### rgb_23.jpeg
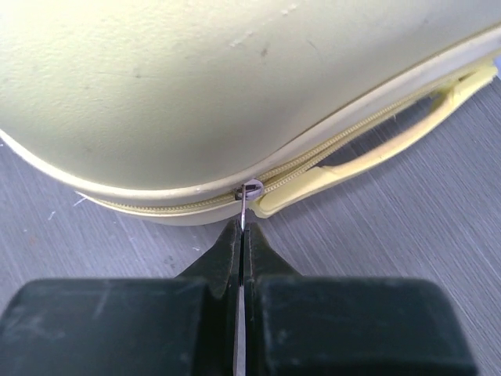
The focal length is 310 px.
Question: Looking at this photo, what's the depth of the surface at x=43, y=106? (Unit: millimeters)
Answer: 104 millimetres.

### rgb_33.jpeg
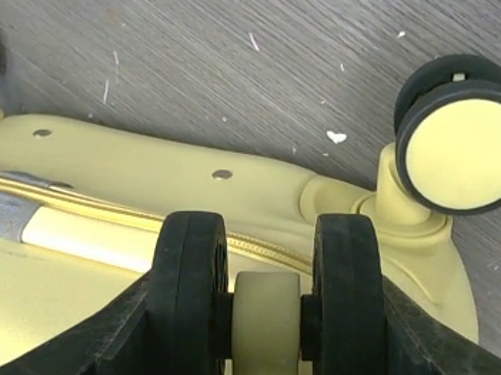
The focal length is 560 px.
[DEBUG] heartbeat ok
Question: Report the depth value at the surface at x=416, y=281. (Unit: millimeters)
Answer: 223 millimetres.

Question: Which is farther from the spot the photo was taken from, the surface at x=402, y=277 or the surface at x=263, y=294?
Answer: The surface at x=402, y=277.

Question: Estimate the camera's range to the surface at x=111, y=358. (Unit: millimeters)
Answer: 86 millimetres.

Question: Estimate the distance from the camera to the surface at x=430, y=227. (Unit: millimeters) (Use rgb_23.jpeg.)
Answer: 284 millimetres.

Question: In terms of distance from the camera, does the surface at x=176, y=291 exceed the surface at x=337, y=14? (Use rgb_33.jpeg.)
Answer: No.

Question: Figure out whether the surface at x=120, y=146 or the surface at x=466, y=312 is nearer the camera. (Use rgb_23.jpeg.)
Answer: The surface at x=120, y=146.

